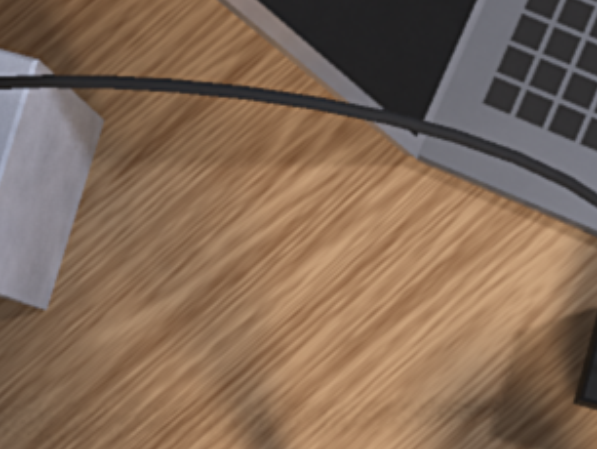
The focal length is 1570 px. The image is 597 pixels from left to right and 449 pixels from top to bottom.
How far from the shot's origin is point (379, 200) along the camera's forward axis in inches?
33.83

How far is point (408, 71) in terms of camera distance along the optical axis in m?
0.814

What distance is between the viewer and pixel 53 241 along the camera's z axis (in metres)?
0.848

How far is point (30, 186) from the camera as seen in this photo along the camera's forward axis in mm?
788

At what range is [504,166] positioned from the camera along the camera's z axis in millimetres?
842
